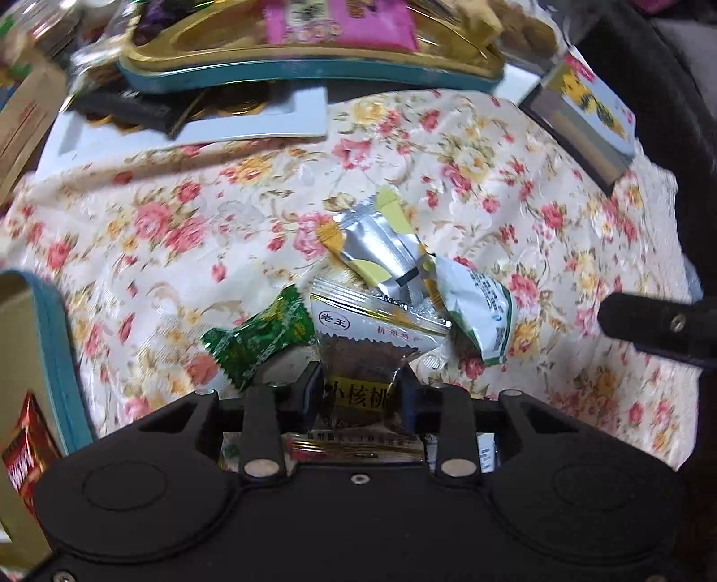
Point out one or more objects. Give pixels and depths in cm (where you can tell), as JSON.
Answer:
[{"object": "white flat board", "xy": [201, 125], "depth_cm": 17.6}, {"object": "green candy", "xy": [257, 340], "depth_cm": 15.5}, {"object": "white-green packet", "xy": [481, 309], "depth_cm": 16.1}, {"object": "floral cloth", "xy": [179, 233], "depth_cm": 17.2}, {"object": "clear walnut-snack packet", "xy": [363, 358]}, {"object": "silver-yellow packet", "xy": [381, 250], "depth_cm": 17.8}]

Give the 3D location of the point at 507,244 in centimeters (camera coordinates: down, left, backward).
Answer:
(-3.3, -10.0, -21.3)

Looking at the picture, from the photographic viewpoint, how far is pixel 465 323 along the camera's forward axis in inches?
6.23

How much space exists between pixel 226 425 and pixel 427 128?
0.220 metres

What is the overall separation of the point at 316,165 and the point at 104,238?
0.485 ft

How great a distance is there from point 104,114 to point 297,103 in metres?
0.161

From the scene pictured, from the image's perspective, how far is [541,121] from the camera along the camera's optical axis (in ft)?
0.823

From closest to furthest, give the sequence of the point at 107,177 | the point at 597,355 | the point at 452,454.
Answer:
the point at 452,454
the point at 107,177
the point at 597,355

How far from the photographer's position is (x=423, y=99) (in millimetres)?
208

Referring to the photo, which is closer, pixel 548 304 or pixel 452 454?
pixel 452 454

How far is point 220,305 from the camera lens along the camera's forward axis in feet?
0.546

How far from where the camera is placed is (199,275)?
162 mm

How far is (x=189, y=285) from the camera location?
6.31 inches

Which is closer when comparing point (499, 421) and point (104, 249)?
point (499, 421)

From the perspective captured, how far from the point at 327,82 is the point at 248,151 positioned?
0.075 m

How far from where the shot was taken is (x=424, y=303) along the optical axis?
187mm

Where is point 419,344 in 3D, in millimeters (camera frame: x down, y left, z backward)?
(21, -23, -130)

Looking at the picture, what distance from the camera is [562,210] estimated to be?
233mm
